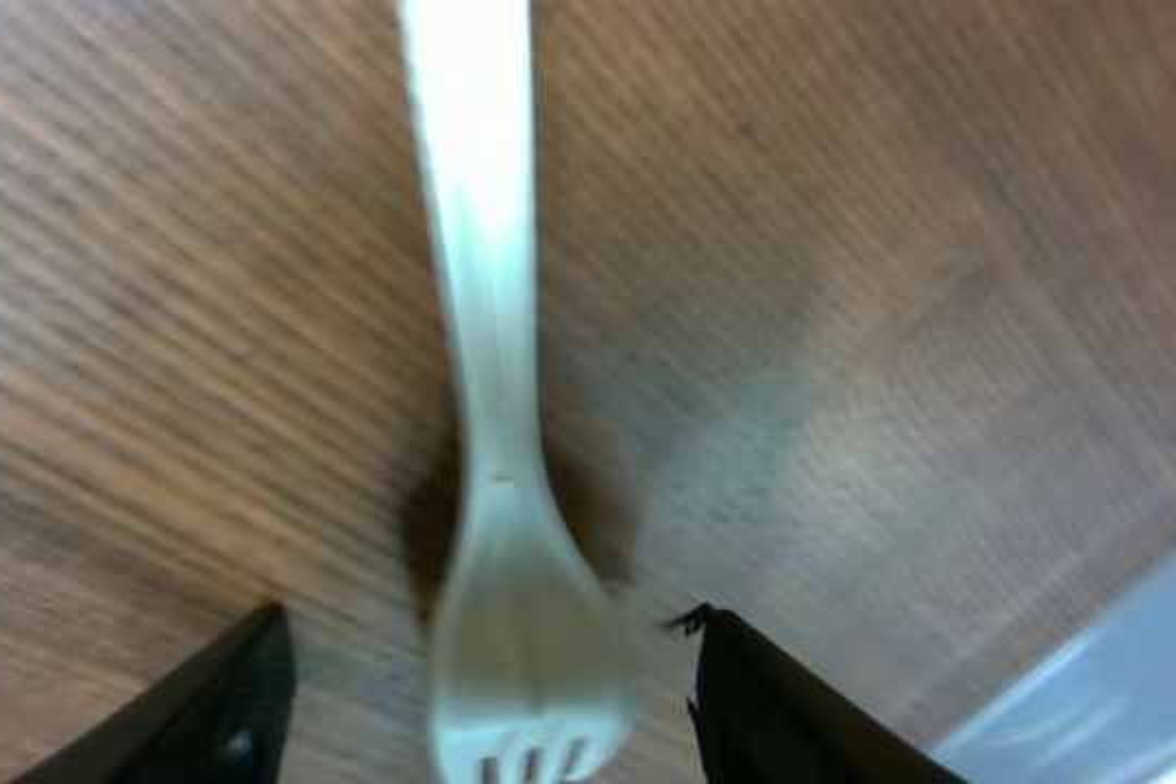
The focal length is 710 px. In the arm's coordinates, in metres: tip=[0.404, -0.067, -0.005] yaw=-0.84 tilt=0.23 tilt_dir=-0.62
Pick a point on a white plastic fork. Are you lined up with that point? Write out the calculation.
White plastic fork: at (532, 711)
Going straight down, the gripper lands at: (488, 636)
Offset right in the picture ≈ 0.006 m
Offset up in the picture ≈ -0.013 m
Picture right, in the arm's axes = (cos(yaw), sin(yaw)) = (cos(-0.84), sin(-0.84)) = (0.667, -0.745)
Picture up, in the arm's axes = (-sin(yaw), cos(yaw)) = (0.745, 0.667)
Move = offset right · picture right + offset up · picture up = 0.006 · (0.667, -0.745) + (-0.013) · (0.745, 0.667) = (-0.006, -0.013) m
Goal = tip + move = (0.404, -0.067) + (-0.006, -0.013) = (0.398, -0.080) m
Distance to move = √((-0.006)² + (-0.013)²) = 0.014 m
Lined up (within 0.02 m)? 0.014 < 0.02, so yes
